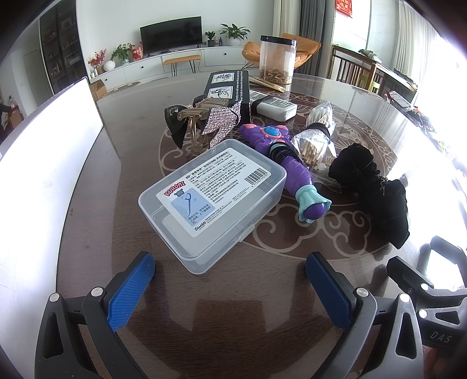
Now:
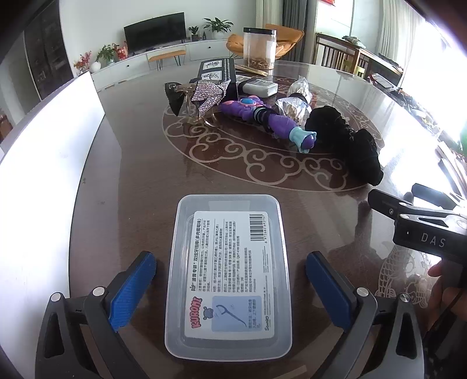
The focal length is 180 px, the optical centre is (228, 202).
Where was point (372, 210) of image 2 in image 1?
[389, 278]
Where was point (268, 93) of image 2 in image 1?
[285, 117]
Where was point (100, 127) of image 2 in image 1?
[97, 141]
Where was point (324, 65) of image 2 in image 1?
[339, 79]
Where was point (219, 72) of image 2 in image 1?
[230, 88]
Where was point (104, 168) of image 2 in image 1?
[92, 201]
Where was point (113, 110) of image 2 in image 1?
[114, 121]
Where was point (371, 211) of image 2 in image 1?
[387, 279]
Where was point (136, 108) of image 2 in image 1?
[135, 124]
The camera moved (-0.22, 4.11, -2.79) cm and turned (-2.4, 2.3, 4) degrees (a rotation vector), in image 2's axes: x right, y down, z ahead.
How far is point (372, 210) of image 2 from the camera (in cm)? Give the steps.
Same point in image 1: (389, 278)
Lens distortion: too large to triangulate
Depth by eye: about 12.9 cm
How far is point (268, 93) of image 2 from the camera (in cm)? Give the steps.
Same point in image 1: (285, 117)
Lens distortion: too large to triangulate
Depth by eye: about 23.1 cm
